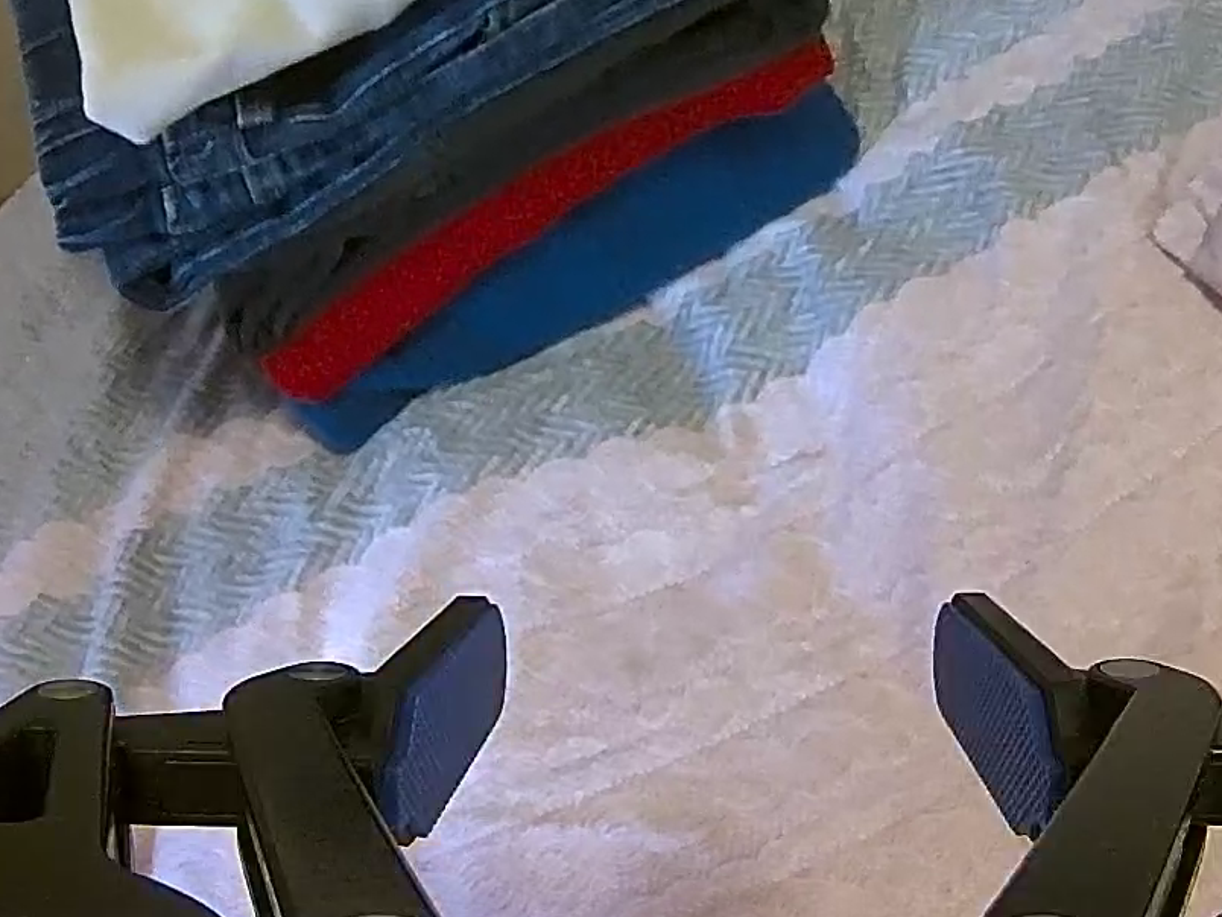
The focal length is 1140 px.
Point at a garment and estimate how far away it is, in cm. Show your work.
Pixel: (731, 180)
Edge pixels: (308, 432), (847, 113)
Span in pixels = √((847 - 308)² + (432 - 113)²) = 626 px
Actual span ≈ 29.7 cm
Distance from the camera = focal length × actual span / span in pixels = 1140 × 29.7 / 626 = 54.1 cm
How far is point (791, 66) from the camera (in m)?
0.48
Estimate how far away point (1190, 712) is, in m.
0.09
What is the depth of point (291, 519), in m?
0.48
